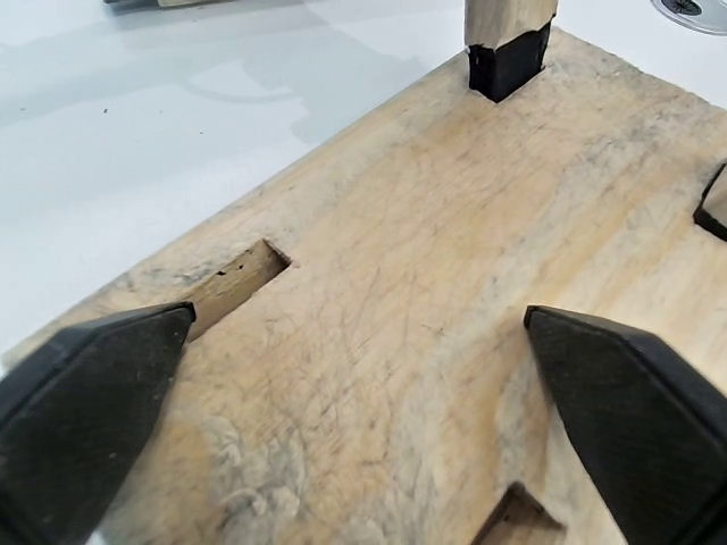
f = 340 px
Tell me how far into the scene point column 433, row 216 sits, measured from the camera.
11.4 centimeters

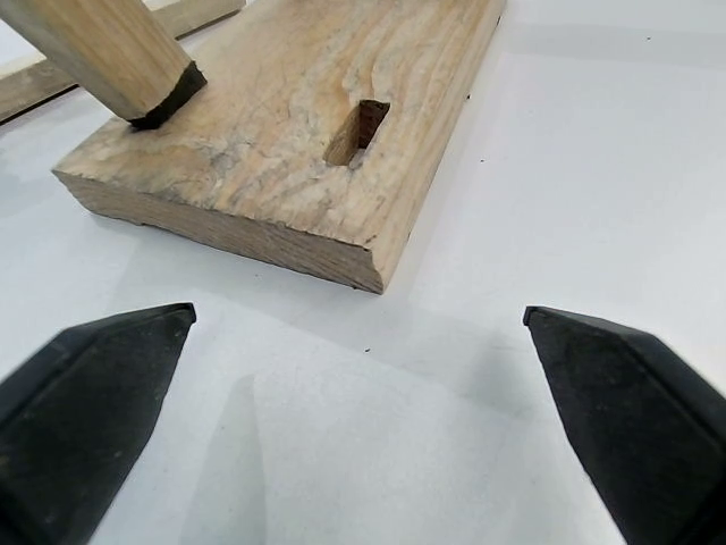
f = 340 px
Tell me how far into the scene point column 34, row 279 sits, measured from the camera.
13.8 centimeters

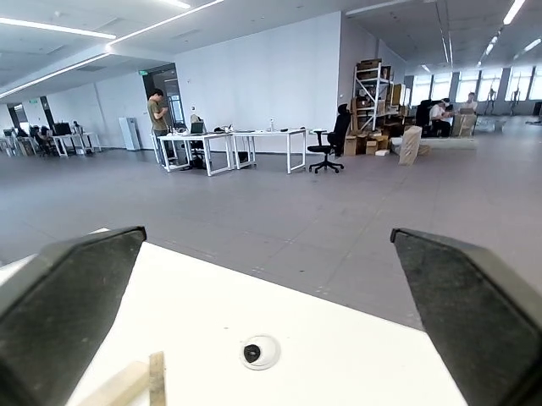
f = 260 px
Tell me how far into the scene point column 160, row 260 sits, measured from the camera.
57.1 centimeters

